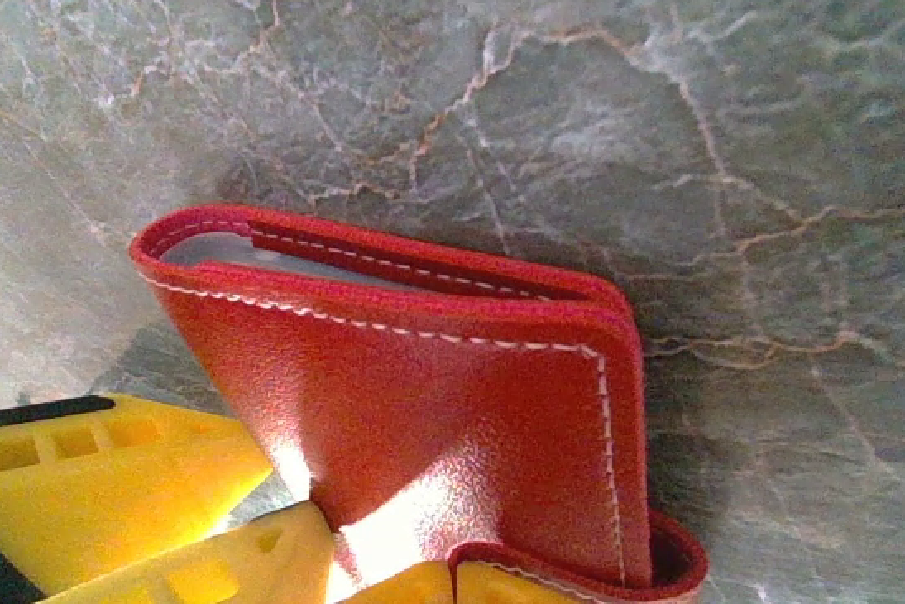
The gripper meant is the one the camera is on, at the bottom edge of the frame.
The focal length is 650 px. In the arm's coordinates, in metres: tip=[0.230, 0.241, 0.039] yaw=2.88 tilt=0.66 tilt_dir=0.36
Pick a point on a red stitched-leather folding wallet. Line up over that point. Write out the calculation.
Red stitched-leather folding wallet: at (442, 393)
Where the gripper would land: (496, 537)
Offset right in the image: about -0.009 m
Offset up in the image: about 0.030 m
Image right, in the arm's axes = (cos(yaw), sin(yaw)) = (cos(2.88), sin(2.88)) = (-0.966, 0.259)
Image up, in the arm's axes = (-sin(yaw), cos(yaw)) = (-0.259, -0.966)
Move = offset right * image right + offset up * image up = -0.009 * (-0.966, 0.259) + 0.030 * (-0.259, -0.966) = (0.001, -0.031) m
Target = tip + move = (0.230, 0.241) + (0.001, -0.031) = (0.231, 0.210) m
Distance to move = sqrt(0.001^2 + (-0.031)^2) = 0.031 m
Lined up already (within 0.02 m)? 0.031 >= 0.02, so no
